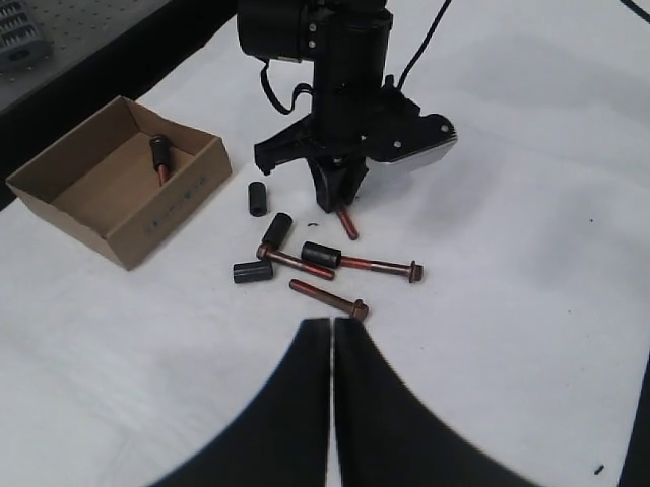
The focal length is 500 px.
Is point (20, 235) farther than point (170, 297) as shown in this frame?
Yes

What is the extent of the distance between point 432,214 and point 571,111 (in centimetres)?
21.1

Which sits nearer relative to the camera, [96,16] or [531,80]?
[531,80]

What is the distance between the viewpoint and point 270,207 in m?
0.501

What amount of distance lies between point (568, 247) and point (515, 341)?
0.108m

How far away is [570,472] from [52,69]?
0.643m

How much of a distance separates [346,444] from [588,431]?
1.107 feet

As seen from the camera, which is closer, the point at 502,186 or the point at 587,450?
the point at 587,450

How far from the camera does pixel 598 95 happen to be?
558 mm

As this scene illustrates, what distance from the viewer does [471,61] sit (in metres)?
0.617

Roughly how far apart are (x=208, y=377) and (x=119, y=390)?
0.070 m

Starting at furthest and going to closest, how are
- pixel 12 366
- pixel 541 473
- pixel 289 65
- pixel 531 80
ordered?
pixel 289 65, pixel 531 80, pixel 12 366, pixel 541 473

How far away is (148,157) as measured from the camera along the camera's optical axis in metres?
0.558

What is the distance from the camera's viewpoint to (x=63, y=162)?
0.524m

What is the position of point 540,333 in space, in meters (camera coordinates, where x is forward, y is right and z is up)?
(0.395, 0.168, -0.087)

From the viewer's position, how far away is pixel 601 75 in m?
0.579

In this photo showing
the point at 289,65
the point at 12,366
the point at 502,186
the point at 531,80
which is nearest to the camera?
the point at 12,366

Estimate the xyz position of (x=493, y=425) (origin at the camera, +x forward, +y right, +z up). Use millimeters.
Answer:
(356, 118, -144)

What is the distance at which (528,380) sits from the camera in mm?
373

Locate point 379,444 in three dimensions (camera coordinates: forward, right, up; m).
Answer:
(0.067, 0.007, -0.030)

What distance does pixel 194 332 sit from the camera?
1.385ft

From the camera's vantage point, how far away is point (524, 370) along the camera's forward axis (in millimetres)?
378

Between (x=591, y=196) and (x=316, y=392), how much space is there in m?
0.466
